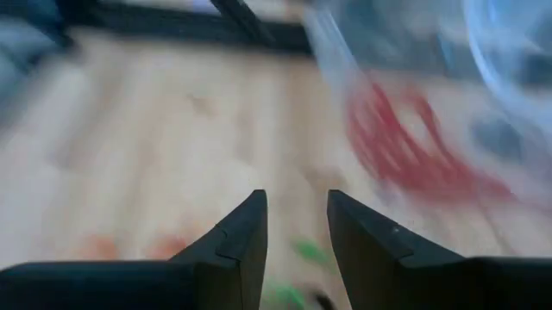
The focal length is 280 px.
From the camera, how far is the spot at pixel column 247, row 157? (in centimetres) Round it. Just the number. 26
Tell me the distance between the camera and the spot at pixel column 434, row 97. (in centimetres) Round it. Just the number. 37
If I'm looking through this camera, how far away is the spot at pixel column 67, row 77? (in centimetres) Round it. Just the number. 30
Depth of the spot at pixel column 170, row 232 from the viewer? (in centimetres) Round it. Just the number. 21
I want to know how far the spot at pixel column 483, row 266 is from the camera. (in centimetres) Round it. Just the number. 4
